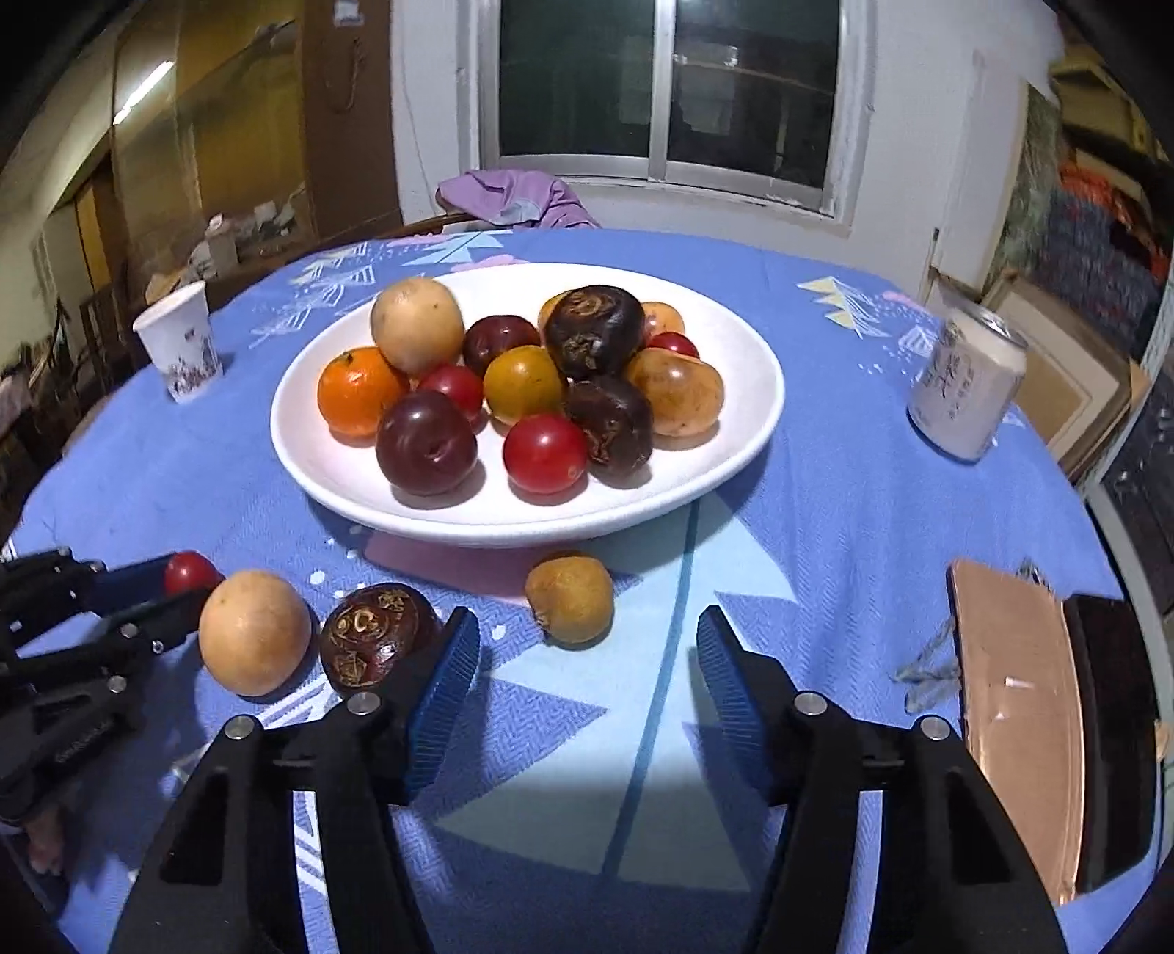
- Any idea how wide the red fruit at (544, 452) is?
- 0.031 m.
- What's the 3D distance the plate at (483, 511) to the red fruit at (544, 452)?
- 0.034 m.
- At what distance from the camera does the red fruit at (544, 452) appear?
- 0.162 m.
